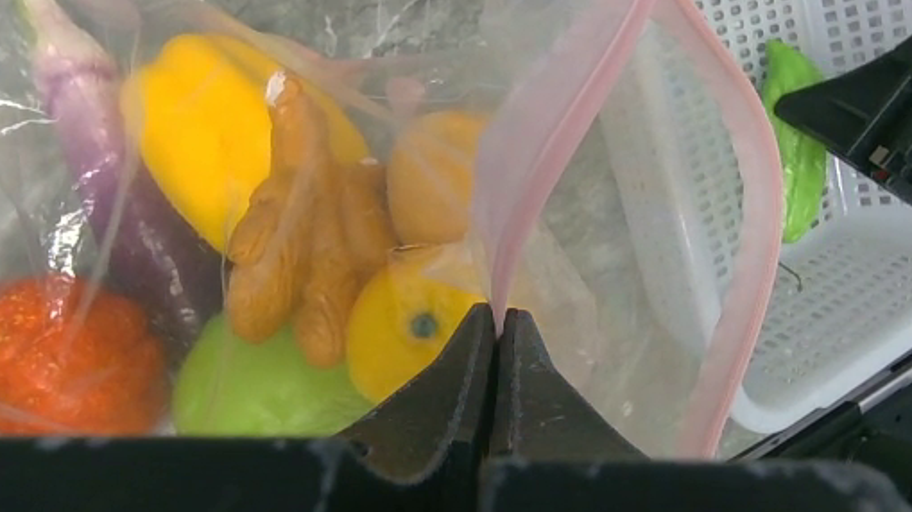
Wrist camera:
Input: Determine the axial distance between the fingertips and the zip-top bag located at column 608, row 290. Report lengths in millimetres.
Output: 171 millimetres
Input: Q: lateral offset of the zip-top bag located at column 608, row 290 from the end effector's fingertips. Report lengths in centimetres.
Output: right: 5.0 centimetres
